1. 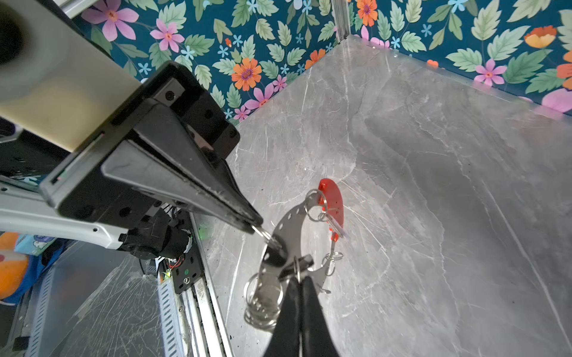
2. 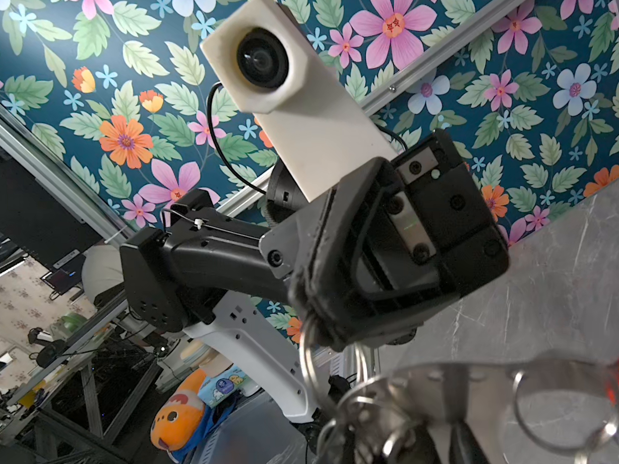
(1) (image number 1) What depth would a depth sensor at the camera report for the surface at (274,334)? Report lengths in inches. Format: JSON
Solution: {"value_in": 2.5}
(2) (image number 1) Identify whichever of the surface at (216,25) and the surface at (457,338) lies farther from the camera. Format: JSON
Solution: {"value": "surface at (216,25)"}
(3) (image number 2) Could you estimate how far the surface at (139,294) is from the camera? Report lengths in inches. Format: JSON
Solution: {"value_in": 14.7}
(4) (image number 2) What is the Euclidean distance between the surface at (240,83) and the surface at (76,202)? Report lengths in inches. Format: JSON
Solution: {"value_in": 28.7}
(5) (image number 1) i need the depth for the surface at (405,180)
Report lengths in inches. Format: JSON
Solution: {"value_in": 15.8}
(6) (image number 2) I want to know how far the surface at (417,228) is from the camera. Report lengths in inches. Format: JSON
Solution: {"value_in": 5.4}
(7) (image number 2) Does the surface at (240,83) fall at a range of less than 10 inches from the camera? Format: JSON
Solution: {"value": true}
